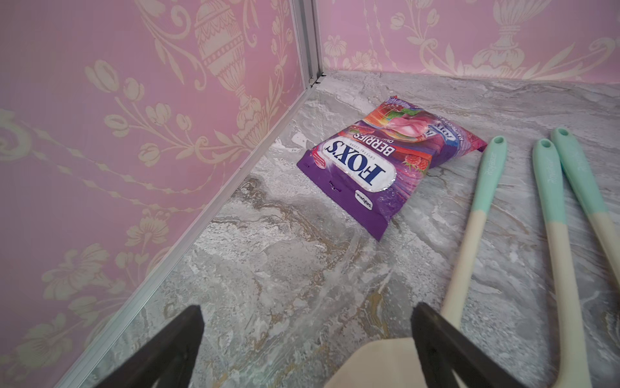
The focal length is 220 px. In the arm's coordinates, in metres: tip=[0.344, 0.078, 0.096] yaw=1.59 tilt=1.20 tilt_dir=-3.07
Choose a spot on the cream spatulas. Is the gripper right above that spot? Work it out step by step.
Cream spatulas: pixel (559, 251)
Where the gripper would land: (323, 347)
Offset right in the picture ≈ 0.190 m
Offset up in the picture ≈ 0.053 m
Picture right, in the arm's axes = (cos(yaw), sin(yaw)) = (cos(1.59), sin(1.59)) = (-0.019, 1.000)
Picture up, in the arm's axes = (-sin(yaw), cos(yaw)) = (-1.000, -0.019)
Move = offset right × picture right + offset up × picture up = 0.190 × (-0.019, 1.000) + 0.053 × (-1.000, -0.019) = (-0.057, 0.189) m
New position = tip + move = (0.344, 0.078) + (-0.057, 0.189) = (0.287, 0.267) m
Distance to move = √((-0.057)² + 0.189²) = 0.197 m
Lined up (within 0.02 m)? 0.197 ≥ 0.02, so no
